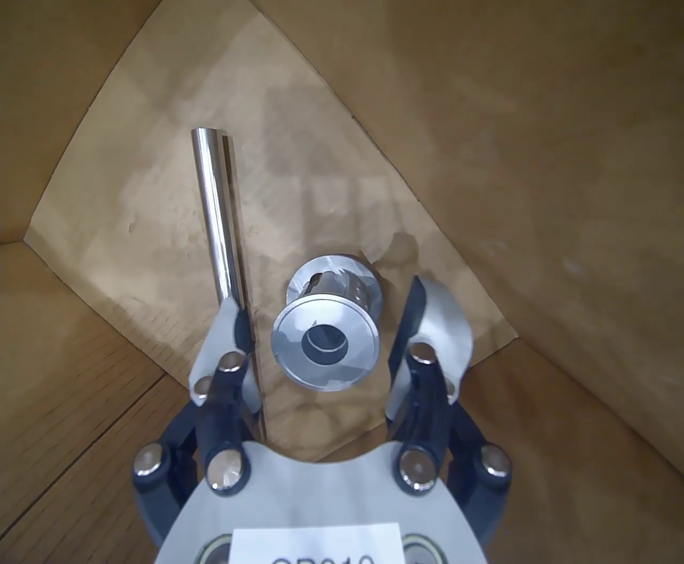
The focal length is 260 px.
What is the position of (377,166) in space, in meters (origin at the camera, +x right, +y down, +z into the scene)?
(0.023, -0.065, 0.145)

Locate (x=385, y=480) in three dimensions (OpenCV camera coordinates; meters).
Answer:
(0.011, 0.045, 0.057)

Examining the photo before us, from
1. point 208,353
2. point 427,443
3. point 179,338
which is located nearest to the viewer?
point 427,443

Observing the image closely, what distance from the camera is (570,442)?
0.11 m

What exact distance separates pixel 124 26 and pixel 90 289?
0.17 m

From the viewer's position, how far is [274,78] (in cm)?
13.3

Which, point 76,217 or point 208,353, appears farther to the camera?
point 76,217

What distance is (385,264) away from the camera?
0.16 meters

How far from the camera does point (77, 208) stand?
16.2 centimetres

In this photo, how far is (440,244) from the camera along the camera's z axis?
0.16m

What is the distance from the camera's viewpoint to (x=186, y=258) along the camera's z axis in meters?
0.17

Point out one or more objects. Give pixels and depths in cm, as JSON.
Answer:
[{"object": "rod", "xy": [214, 213], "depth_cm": 14.6}]

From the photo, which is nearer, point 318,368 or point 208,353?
point 208,353

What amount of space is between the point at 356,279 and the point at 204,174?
103 mm

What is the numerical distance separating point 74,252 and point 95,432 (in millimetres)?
120

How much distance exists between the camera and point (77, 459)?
0.422 feet

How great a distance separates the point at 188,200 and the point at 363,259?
0.377ft

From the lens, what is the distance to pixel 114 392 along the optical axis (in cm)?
16.5
